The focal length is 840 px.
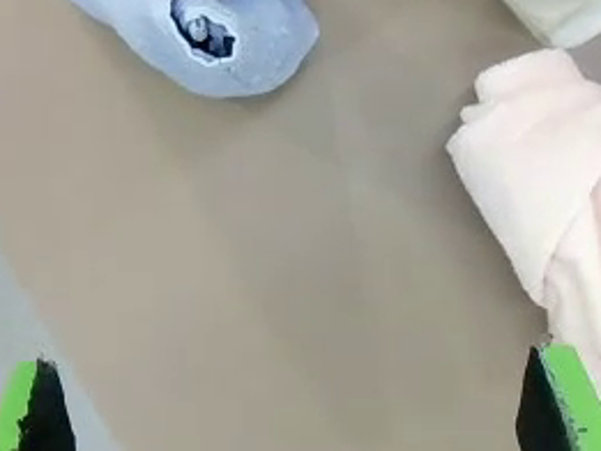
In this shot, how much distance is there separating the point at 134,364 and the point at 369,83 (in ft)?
0.81

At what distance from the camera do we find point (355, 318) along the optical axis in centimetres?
53.1

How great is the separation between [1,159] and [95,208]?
0.08 meters

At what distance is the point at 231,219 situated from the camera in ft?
1.78

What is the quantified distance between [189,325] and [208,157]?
0.371 ft

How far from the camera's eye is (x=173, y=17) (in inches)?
15.26

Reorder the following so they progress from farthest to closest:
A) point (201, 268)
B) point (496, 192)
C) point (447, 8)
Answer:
point (201, 268), point (447, 8), point (496, 192)

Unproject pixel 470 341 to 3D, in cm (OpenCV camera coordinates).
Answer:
(10.7, 7.4, 51.6)

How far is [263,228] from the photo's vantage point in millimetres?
540

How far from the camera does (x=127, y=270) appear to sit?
1.840 ft

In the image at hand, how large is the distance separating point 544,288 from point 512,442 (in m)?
0.12

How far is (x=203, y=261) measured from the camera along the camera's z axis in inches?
21.62

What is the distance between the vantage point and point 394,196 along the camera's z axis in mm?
521

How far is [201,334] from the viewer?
553 millimetres

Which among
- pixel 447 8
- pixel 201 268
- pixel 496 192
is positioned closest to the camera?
pixel 496 192

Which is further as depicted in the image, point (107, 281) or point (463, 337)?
point (107, 281)

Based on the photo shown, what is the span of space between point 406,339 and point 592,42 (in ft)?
0.72

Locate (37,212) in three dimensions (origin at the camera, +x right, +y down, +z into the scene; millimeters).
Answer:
(-186, -7, 573)

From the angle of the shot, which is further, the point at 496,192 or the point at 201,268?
the point at 201,268

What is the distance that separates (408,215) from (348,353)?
9.7 centimetres

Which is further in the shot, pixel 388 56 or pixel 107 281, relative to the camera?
pixel 107 281

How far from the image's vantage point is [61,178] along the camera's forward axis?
567mm

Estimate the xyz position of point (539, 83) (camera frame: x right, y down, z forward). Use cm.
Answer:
(13.5, -7.8, 45.0)
